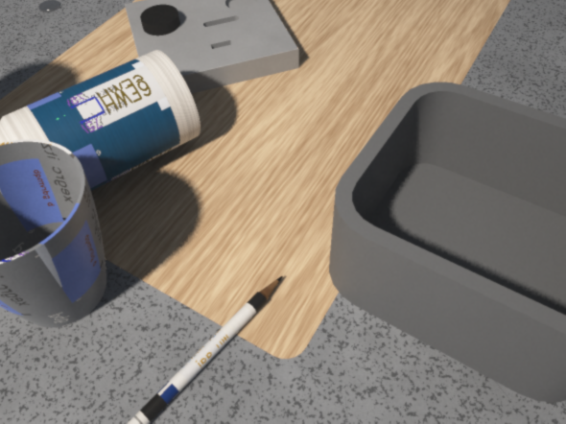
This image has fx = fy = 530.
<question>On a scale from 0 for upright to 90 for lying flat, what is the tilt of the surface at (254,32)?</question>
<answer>90 degrees</answer>
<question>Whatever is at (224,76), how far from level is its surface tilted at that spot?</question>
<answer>90 degrees</answer>
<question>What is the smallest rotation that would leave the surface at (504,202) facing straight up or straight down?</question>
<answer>0 degrees</answer>
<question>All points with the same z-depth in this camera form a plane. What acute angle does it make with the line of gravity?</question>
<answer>52 degrees</answer>
